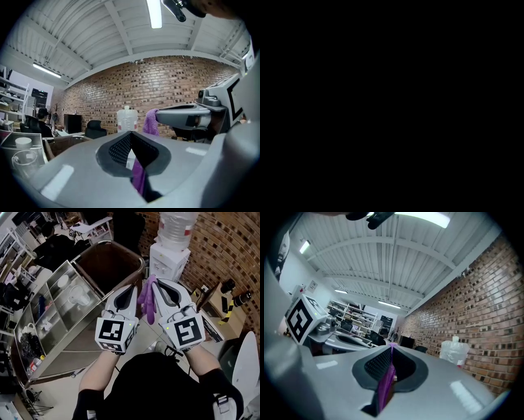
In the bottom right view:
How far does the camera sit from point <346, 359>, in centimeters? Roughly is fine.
5 cm
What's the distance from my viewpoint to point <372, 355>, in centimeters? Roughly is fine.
6 cm
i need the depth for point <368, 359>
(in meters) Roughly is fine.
0.06 m
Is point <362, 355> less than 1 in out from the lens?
No
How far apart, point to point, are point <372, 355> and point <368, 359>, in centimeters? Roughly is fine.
1 cm
